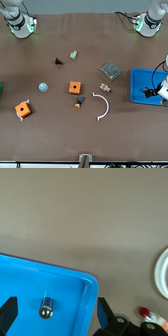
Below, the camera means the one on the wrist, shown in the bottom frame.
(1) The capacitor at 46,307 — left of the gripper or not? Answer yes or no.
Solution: yes
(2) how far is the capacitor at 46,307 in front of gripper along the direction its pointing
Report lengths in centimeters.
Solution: 11.6
